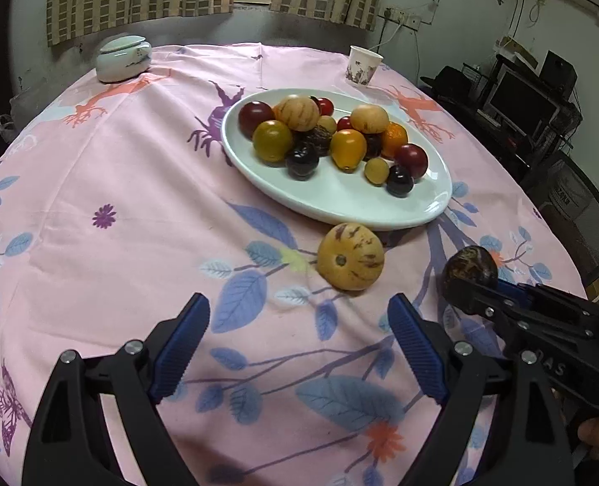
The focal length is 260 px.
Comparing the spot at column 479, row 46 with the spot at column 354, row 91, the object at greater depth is the spot at column 479, row 46.
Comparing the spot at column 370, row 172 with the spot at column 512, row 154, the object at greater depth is the spot at column 512, row 154.
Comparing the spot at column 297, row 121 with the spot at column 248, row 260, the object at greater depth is the spot at column 297, row 121.
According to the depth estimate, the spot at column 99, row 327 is 5 in from the camera.
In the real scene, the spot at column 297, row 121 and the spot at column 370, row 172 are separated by 3 in, point to point.
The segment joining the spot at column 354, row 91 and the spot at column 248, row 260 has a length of 17 in.
